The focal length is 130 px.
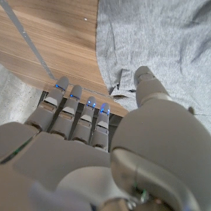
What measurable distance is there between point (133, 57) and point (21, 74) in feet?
1.57

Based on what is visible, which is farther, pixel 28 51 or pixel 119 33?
pixel 28 51

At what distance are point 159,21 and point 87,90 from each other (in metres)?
0.34

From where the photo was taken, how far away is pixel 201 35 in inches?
6.45

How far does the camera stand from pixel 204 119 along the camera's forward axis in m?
0.40

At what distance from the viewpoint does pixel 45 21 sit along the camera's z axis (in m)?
0.20

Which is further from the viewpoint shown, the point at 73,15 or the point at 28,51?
the point at 28,51

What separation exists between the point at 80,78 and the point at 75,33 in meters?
0.17

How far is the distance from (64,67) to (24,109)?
1.589ft

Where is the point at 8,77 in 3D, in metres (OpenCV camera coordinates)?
(-0.406, -0.110, 0.500)

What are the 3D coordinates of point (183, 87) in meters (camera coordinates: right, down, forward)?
(0.147, -0.031, 0.269)

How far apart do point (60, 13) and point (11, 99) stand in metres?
0.53

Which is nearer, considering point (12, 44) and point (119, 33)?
point (119, 33)

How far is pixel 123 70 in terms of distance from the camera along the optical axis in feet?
0.86

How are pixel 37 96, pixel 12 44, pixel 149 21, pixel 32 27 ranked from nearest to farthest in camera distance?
1. pixel 149 21
2. pixel 32 27
3. pixel 12 44
4. pixel 37 96

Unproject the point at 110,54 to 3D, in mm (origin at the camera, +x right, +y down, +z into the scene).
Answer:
(7, -83, 235)

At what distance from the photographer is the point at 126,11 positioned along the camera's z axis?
0.16m

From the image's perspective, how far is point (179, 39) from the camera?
0.582ft

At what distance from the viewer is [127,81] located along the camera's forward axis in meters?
0.27

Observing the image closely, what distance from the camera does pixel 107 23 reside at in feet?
0.59

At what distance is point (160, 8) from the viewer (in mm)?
145

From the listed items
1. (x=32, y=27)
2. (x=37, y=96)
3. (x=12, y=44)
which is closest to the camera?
(x=32, y=27)

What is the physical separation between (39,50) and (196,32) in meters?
0.29
